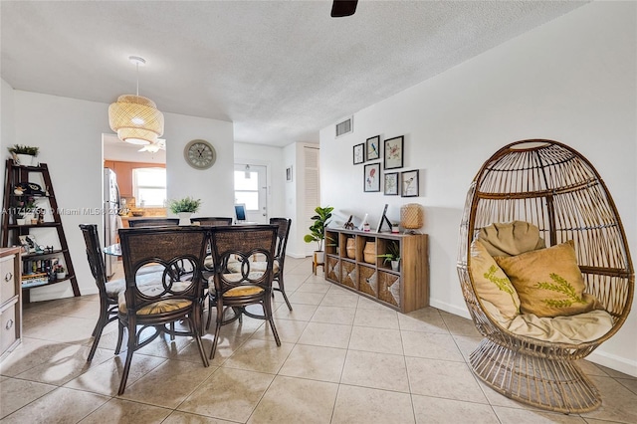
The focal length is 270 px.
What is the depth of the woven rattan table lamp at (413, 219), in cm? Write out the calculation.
Endpoints: (412, 203), (412, 231)
Real size: about 29.7 cm
Size in the image = 231 - 203 = 28 px
Depth = focal length * real size / size in the image = 270 * 29.7 / 28 = 286.4 cm
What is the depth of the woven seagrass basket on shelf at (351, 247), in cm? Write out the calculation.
Endpoints: (351, 237), (351, 258)
Real size: about 27.2 cm
Size in the image = 258 - 237 = 21 px
Depth = focal length * real size / size in the image = 270 * 27.2 / 21 = 349.7 cm
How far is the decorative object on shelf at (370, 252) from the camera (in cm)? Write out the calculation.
Endpoints: (369, 241), (369, 263)
Real size: about 26.2 cm
Size in the image = 263 - 241 = 22 px
Depth = focal length * real size / size in the image = 270 * 26.2 / 22 = 321.5 cm
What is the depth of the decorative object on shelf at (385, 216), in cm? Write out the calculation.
Endpoints: (388, 204), (378, 232)
Real size: about 35.4 cm
Size in the image = sqrt((388 - 378)^2 + (232 - 204)^2) = 30 px
Depth = focal length * real size / size in the image = 270 * 35.4 / 30 = 318.6 cm
